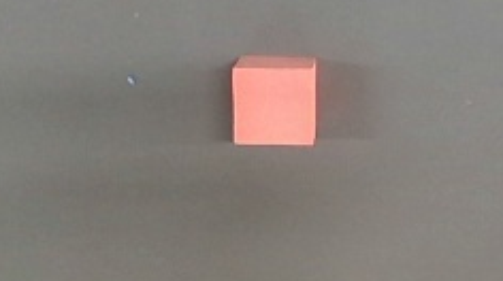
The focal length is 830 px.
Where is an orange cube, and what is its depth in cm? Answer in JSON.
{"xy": [273, 86], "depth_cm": 62.8}
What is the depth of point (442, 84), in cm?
68.6
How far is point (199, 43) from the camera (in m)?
0.682
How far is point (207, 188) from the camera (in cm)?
70.4
